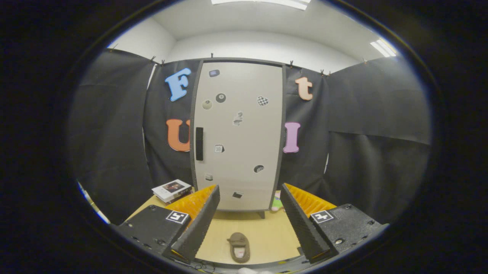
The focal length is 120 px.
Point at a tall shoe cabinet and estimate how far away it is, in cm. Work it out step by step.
Location: (238, 137)
Endpoints: (188, 131), (281, 140)
Apparent size = sqrt((281 - 188)**2 + (140 - 131)**2) = 93 px
True size ~ 36.1 cm
Distance from the camera = focal length * true size / apparent size = 120 * 36.1 / 93 = 46.6 cm
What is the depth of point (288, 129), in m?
1.063
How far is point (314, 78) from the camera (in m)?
1.030
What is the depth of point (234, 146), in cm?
46.0
